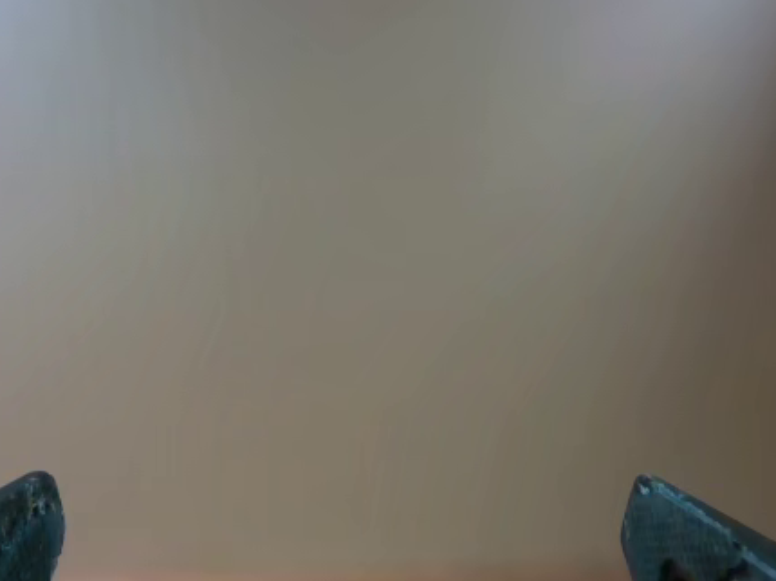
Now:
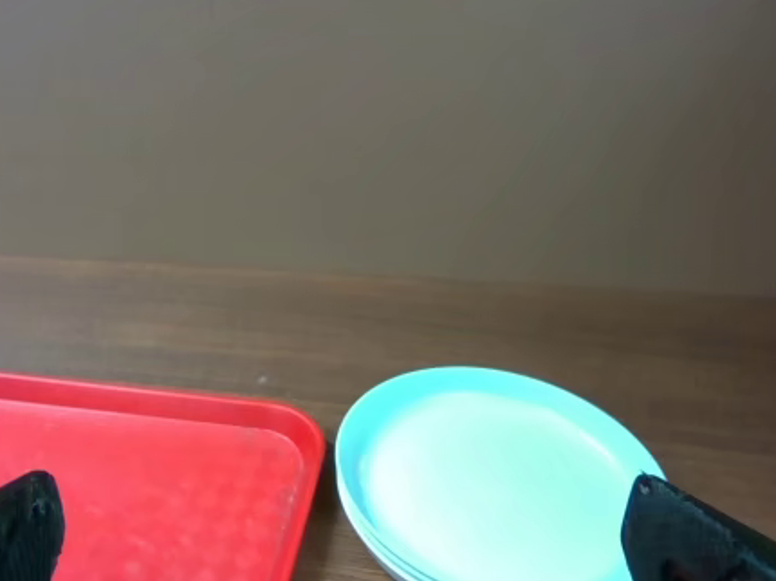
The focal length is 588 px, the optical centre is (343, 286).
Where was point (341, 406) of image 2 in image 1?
out of view
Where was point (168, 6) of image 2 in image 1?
[200, 349]
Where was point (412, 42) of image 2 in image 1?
[408, 357]
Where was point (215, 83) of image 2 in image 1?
[241, 408]
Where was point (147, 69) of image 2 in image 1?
[181, 401]
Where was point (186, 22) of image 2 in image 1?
[215, 361]
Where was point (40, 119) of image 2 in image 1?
[85, 453]
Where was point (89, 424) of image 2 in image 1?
out of view
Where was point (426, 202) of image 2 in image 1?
[444, 495]
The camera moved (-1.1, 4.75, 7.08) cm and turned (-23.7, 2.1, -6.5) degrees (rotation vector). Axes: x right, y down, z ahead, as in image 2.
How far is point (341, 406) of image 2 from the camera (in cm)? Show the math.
In image 1: out of view, so can't triangulate
Estimated depth ≈ 42.3 cm
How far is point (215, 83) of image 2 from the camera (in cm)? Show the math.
In image 1: (241, 408)
Lens distortion: small
Corrected for the turn = (241, 408) rotated by (23.7, -2.1, 6.5) degrees = (219, 148)
Parallax in y = 148 − 83 = 65 px
Pixels from centre = 148 − 286 = -138 px
Depth = (focal length × move down − pixels from centre × move ahead) ÷ parallax = (588 × 4.75 − (-138) × 7.08) ÷ 65 = (2793 − (-977.04)) ÷ 65 = 3770.04 ÷ 65 = 58.0 cm
